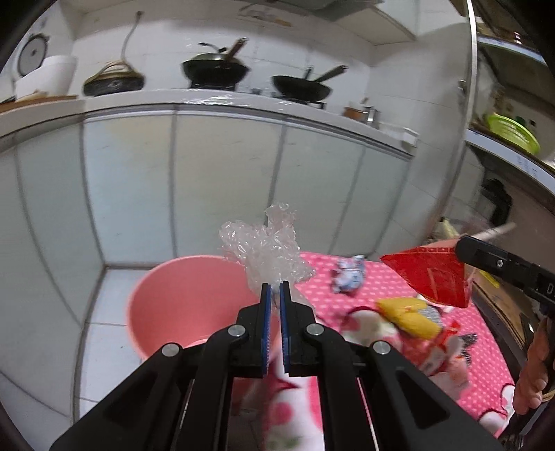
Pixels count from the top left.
(1) From the camera's point of view, is the pink bin at pixel <181, 298> more than 7 in away? Yes or no?
Solution: yes
(2) What's the camera depth reading for pixel <365, 112>? Tell me briefly.
Solution: Approximately 39.3 in.
(3) Please report the distance between the lens and the pink dotted table at pixel <378, 277>. Tell me briefly.
Solution: Roughly 15.2 in.
(4) Okay, pixel <318, 60> versus pixel <321, 343>: which one's closer to the camera? Tell me briefly.
Solution: Pixel <321, 343>, by the look of it.
(5) Depth check: is pixel <428, 332> in front of pixel <269, 109> from the camera's point of view? Yes or no?
Solution: yes
(6) Identify whichever of pixel <191, 62> and pixel <250, 342> lies farther from the camera. Answer in a sentence.
Solution: Pixel <191, 62>, it's more distant.
(7) If you measured straight from the pink bin at pixel <181, 298> to the pink dotted table at pixel <378, 277> with a ruler, what would you get? Tell me briefly.
Solution: Looks like 14.9 in.
